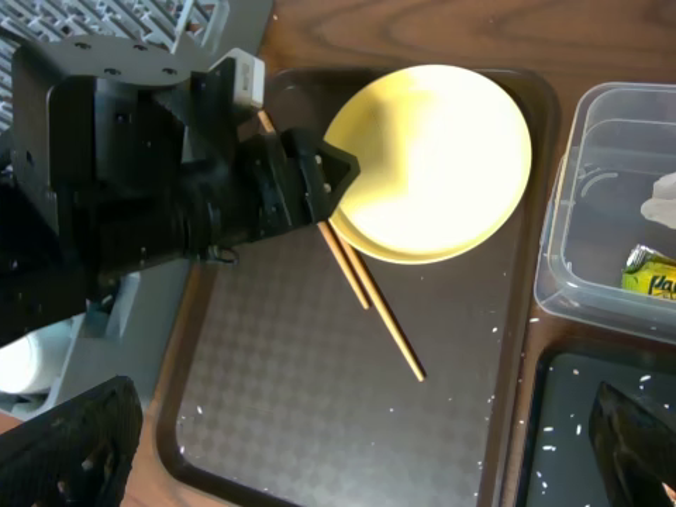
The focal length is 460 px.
**Which one is less deep in the scene, the spot at 569,320 or the spot at 192,49? Reply in plain English.**
Of the spot at 569,320 and the spot at 192,49, the shallower in depth is the spot at 569,320.

**The spot at 185,252 vs the spot at 427,93, which is nearer the lens? Reply in plain English.**
The spot at 185,252 and the spot at 427,93 differ in depth, and the closer of them is the spot at 185,252.

**Which is the far one, the spot at 210,147 or the spot at 144,23? Reply in plain English.**
Measured from the camera, the farther of the spot at 210,147 and the spot at 144,23 is the spot at 144,23.

**Give the depth of the spot at 535,47 relative to the camera. Reply in plain English.**
In this image, the depth of the spot at 535,47 is roughly 15.8 in.

**For the log: distance between the spot at 192,49 and the spot at 185,252? Reply in plain English.**
A string stretched from the spot at 192,49 to the spot at 185,252 would measure 9.8 in.

**Estimate the distance that separates the spot at 144,23 and the spot at 569,320. Reply in plain English.**
Taking depth into account, the spot at 144,23 and the spot at 569,320 are 20.6 in apart.

